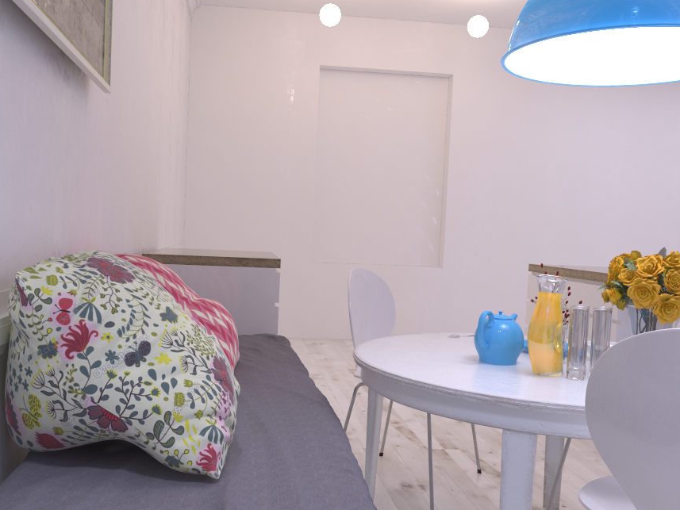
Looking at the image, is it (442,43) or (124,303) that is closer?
(124,303)

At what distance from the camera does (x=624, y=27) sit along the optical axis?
4.68 ft

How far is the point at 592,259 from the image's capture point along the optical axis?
6792mm

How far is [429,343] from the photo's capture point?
7.60ft

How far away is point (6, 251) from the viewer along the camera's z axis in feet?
4.88

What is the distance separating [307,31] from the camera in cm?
633

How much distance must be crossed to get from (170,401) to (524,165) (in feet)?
19.0

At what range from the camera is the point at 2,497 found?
4.03 feet

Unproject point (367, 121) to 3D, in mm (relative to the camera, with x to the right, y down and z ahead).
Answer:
(256, -1237, 6575)

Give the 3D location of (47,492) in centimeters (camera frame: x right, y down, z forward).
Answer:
(-53, 43, 125)

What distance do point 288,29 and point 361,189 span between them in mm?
1576

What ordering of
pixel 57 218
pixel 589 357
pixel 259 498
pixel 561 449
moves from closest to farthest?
pixel 259 498 < pixel 57 218 < pixel 589 357 < pixel 561 449

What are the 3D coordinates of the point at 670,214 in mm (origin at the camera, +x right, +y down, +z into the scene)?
(3172, -387, 6885)

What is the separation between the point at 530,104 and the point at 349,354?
9.63ft

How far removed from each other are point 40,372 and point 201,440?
0.33 m

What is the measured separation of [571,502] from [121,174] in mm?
2200

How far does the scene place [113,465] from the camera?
1.41m

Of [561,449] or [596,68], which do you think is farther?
[561,449]

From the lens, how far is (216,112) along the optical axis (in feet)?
20.5

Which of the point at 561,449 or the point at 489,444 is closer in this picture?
the point at 561,449

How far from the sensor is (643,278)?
1.81 m

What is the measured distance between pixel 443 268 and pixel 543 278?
4.78 metres

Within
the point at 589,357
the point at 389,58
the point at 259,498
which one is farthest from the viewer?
the point at 389,58
